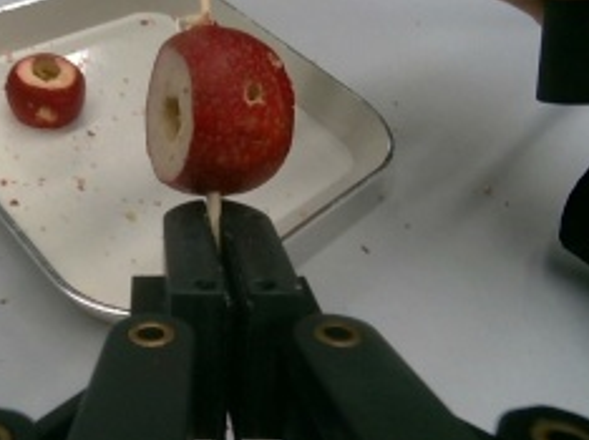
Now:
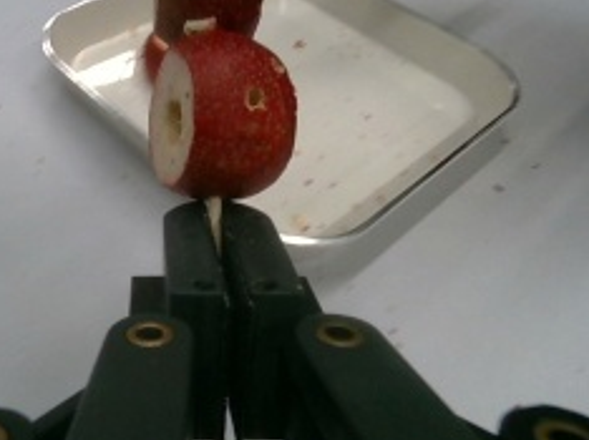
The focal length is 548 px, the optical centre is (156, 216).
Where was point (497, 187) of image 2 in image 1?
[363, 248]
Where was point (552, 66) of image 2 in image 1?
[438, 119]
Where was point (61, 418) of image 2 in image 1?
on the gripper
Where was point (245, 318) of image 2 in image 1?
on the gripper
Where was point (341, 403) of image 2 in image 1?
on the gripper
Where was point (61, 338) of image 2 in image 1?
out of view
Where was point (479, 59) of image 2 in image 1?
[359, 111]
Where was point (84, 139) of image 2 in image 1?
out of view
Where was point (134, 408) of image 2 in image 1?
on the gripper
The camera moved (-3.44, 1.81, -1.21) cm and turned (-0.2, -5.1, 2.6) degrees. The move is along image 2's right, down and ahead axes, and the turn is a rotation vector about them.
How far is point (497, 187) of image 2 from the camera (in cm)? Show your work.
Match in image 1: (363, 248)
Lens distortion: small
Corrected for the turn = (363, 248) rotated by (0.2, 5.1, -2.6) degrees = (422, 236)
Shift in x = 422 - 497 = -75 px
Pixels from centre = 422 - 156 = 266 px
Depth = (focal length * move right - pixels from centre * move ahead) / shift = (548 * (-3.44) - 266 * (-1.21)) / (-75) = (-1885.12 - (-321.86)) / (-75) = -1563.26 / (-75) = 20.8 cm
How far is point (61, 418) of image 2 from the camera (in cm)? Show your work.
Match in image 1: it moves with the camera, so can't triangulate
Depth: about 6.6 cm
